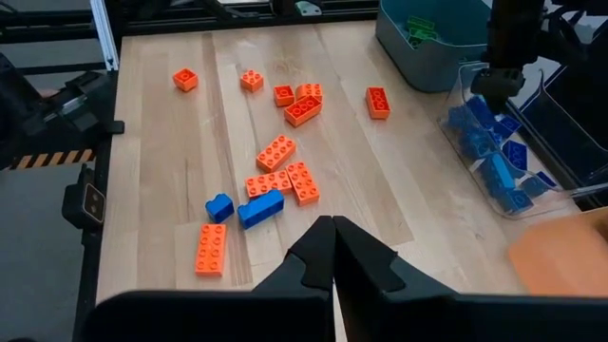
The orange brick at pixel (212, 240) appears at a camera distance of 39.8 cm.
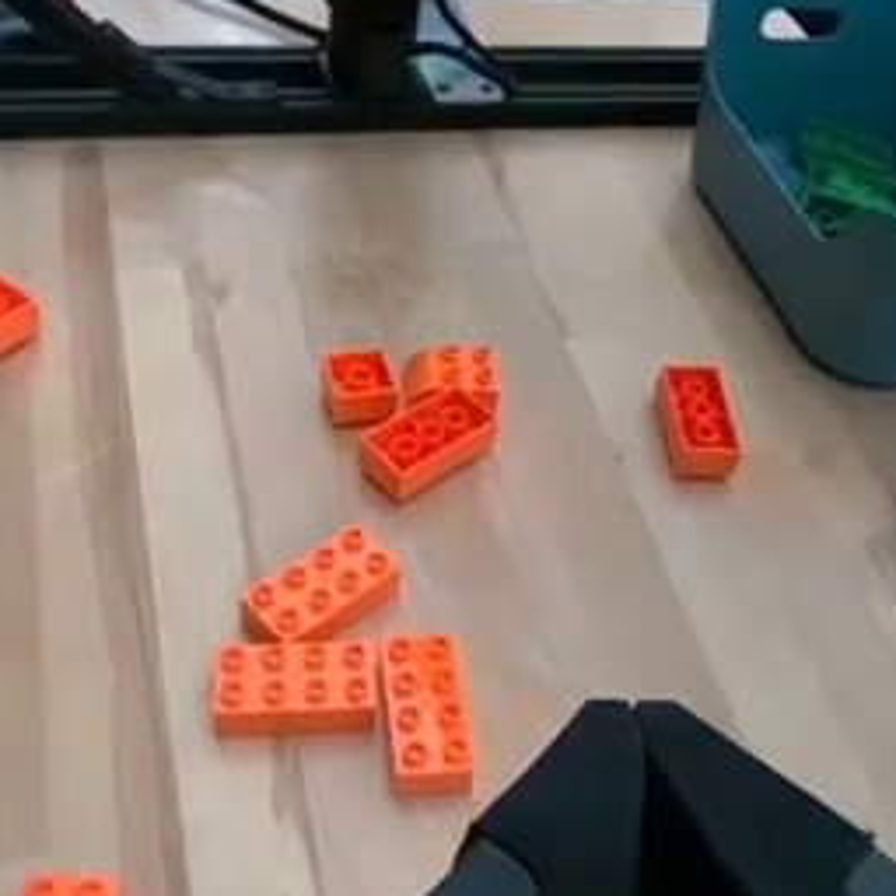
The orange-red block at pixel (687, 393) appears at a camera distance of 59.7 cm.
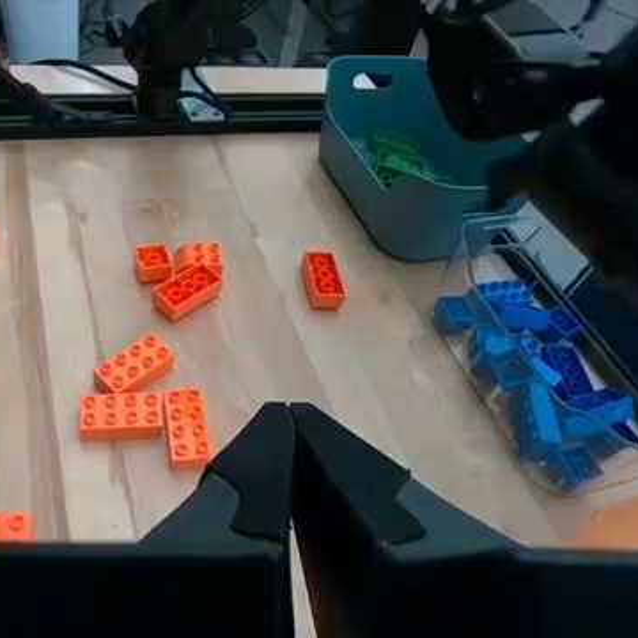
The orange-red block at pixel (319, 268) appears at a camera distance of 60.0 cm.
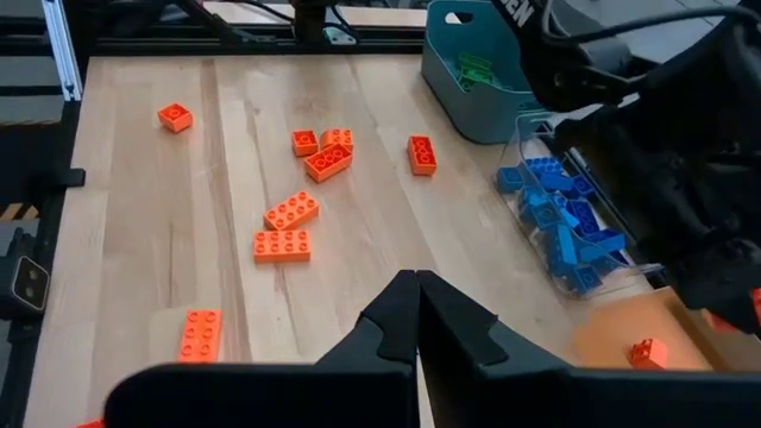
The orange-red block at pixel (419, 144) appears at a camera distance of 59.5 cm.
